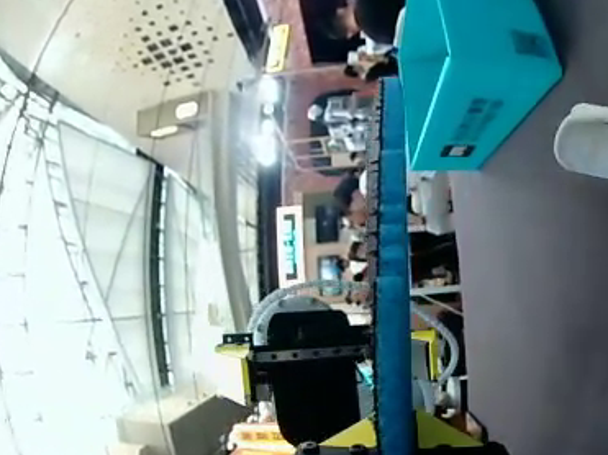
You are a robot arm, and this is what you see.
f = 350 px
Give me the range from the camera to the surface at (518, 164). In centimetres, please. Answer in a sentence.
The surface at (518, 164) has a depth from the camera of 44cm.
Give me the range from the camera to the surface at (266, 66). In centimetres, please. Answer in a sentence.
The surface at (266, 66) has a depth from the camera of 593cm.
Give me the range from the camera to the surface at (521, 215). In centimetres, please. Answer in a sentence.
The surface at (521, 215) has a depth from the camera of 44cm.
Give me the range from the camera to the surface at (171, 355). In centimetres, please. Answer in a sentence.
The surface at (171, 355) has a depth from the camera of 636cm.
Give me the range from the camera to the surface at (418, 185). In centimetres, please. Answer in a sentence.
The surface at (418, 185) has a depth from the camera of 234cm.
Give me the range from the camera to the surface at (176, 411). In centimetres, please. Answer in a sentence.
The surface at (176, 411) has a depth from the camera of 514cm.
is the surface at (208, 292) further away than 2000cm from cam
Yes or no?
no
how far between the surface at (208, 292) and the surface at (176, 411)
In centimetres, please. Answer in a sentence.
distance from the surface at (208, 292) to the surface at (176, 411) is roughly 243cm
